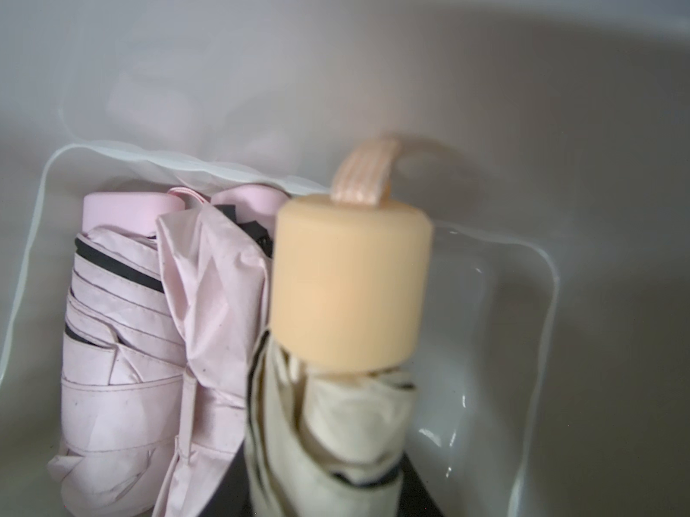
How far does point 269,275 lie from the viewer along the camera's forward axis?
0.11 m

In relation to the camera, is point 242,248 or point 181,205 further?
point 181,205

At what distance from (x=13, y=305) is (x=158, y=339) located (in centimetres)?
7.6

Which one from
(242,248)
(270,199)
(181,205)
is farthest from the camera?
(181,205)

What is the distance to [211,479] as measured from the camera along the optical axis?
0.381 ft

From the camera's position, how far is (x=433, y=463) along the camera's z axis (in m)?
0.18

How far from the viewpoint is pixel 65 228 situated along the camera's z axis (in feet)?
0.48

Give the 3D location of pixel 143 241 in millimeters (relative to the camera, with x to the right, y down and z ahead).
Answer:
(-110, -9, 149)

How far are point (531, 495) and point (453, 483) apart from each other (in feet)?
0.20

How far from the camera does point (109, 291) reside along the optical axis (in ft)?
0.46

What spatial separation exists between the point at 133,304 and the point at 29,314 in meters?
0.06

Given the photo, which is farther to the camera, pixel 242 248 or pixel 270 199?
pixel 270 199

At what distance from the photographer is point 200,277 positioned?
112mm

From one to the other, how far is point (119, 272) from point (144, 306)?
0.068 feet

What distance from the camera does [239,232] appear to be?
0.11 m

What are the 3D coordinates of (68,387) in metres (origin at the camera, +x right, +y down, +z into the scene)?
(-0.140, 0.061, 0.136)

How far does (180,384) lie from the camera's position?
150mm
